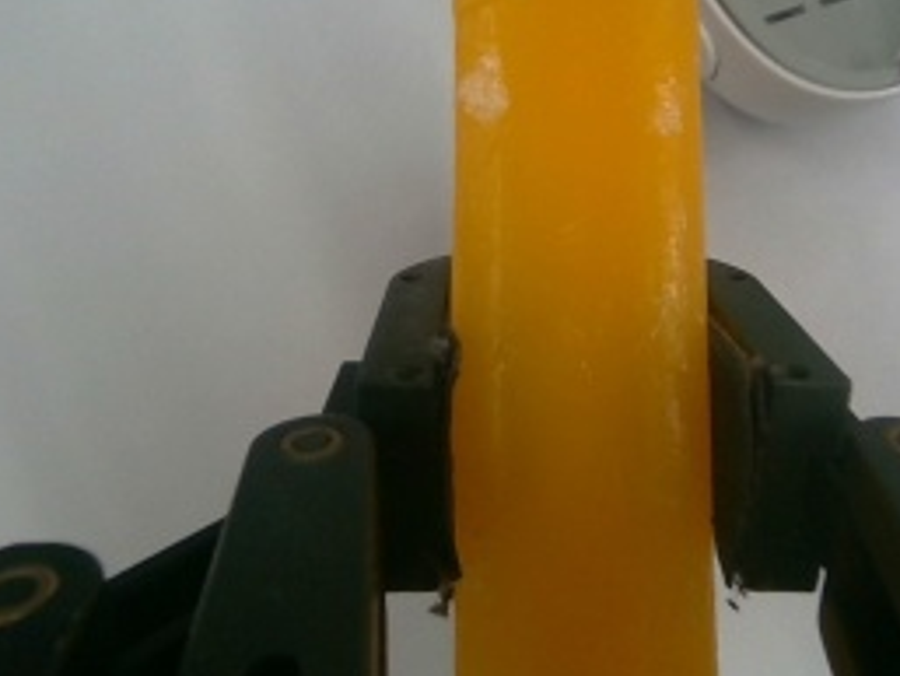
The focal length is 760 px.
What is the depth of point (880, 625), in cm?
6.3
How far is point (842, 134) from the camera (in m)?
0.224
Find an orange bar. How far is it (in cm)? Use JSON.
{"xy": [579, 246], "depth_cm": 8.4}
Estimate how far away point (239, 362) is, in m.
0.206
